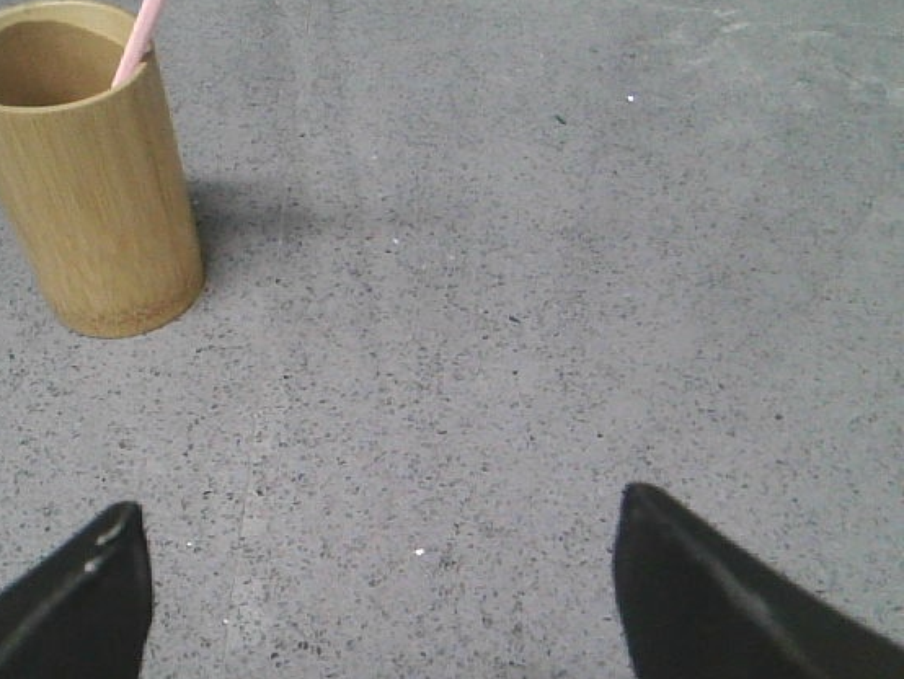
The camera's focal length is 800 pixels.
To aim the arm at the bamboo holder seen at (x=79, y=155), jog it 114 mm to the left and 28 mm up.
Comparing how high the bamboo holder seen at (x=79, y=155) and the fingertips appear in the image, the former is higher.
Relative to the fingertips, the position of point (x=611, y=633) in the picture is lower.
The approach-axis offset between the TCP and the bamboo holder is 211 mm.
